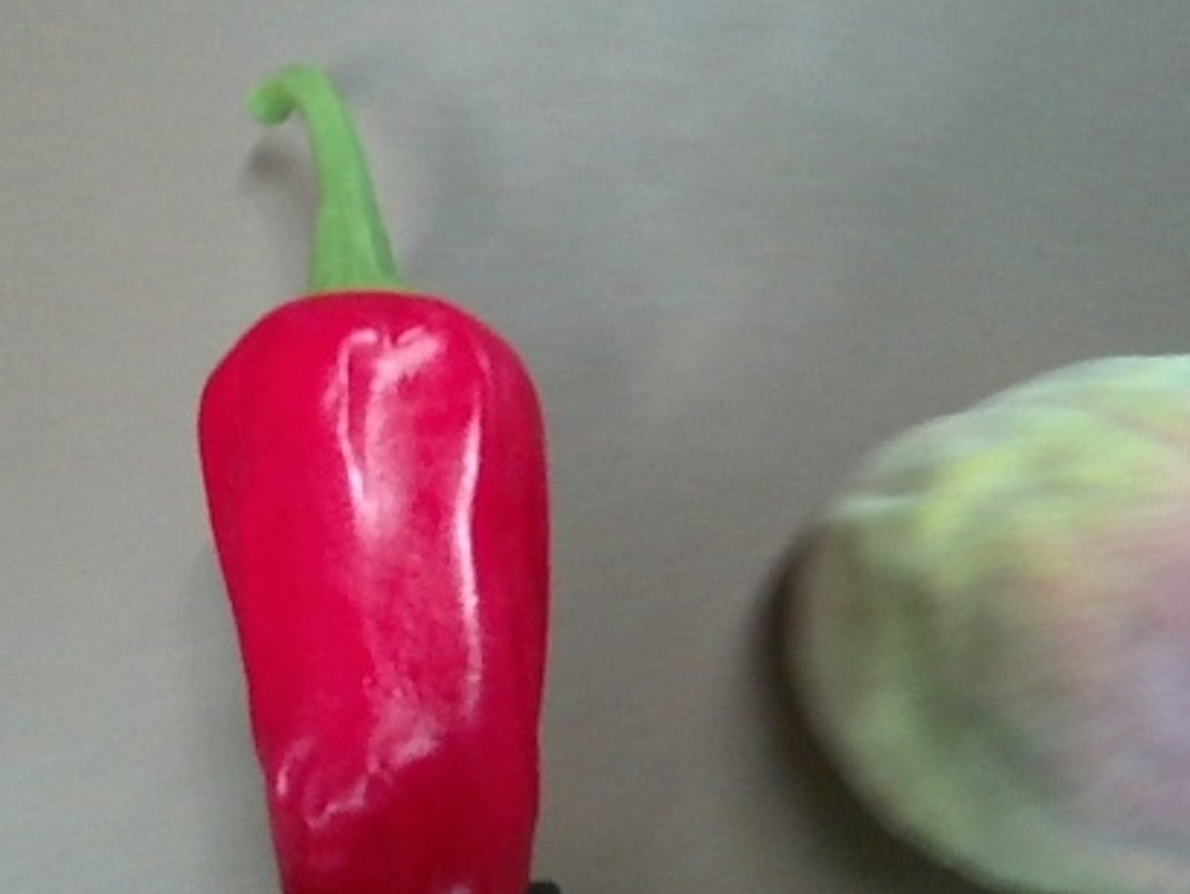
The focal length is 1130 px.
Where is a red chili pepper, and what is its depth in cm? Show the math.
Pixel: (370, 422)
Endpoints: (245, 666), (544, 648)
Size in the image = sqrt((544 - 245)^2 + (666 - 648)^2) = 300 px
Actual size: about 3.6 cm
Distance = focal length * actual size / size in the image = 1130 * 3.6 / 300 = 13.6 cm
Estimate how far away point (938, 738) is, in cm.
13.9
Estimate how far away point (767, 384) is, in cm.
18.3
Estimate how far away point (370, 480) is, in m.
0.131
